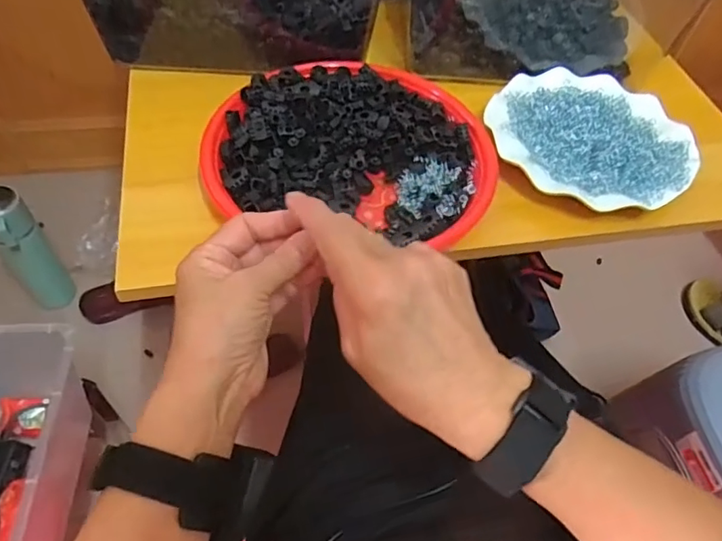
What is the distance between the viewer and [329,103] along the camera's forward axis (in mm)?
474

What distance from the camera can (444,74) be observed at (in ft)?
1.83

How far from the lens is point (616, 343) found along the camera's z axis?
1245mm

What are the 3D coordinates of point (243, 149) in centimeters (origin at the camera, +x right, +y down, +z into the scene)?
(-9.6, -9.9, 44.4)

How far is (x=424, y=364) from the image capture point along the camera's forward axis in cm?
26.8

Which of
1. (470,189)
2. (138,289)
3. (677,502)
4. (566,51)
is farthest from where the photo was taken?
(566,51)

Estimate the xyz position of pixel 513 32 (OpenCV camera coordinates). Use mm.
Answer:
(161, -251, 573)

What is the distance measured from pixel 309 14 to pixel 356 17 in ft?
0.18

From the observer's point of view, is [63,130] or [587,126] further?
[63,130]

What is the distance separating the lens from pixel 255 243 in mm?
349

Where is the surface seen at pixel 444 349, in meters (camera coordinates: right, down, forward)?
(0.041, 0.039, 0.268)

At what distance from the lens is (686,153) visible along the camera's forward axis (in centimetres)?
48.5

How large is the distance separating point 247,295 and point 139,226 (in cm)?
17.0

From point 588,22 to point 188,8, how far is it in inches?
16.38

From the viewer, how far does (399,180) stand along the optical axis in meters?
0.45

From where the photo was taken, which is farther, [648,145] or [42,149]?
[42,149]

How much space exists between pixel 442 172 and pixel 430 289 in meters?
0.22

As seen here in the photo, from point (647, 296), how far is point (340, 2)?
3.254 feet

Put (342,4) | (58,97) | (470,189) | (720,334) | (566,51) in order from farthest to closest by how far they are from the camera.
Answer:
(58,97) → (720,334) → (566,51) → (342,4) → (470,189)

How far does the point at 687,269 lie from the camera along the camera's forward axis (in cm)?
115.5

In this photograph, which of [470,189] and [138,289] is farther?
[470,189]

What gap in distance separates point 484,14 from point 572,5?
0.345ft

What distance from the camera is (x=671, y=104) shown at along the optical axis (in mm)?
587
